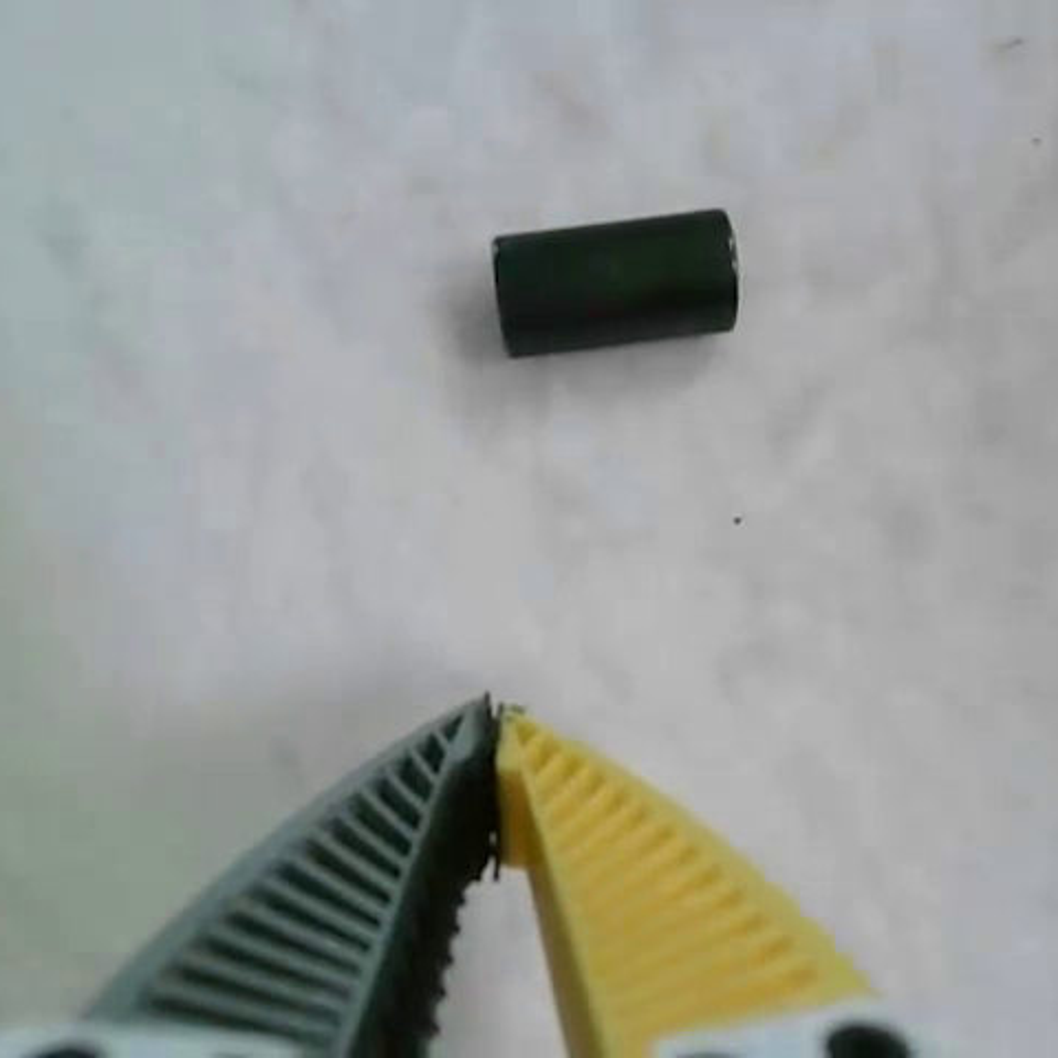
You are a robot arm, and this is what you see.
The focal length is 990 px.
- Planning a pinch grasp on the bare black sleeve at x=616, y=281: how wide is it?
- 0.017 metres
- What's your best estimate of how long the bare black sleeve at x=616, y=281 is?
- 0.034 metres
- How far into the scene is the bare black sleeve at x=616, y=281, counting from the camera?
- 0.141 metres
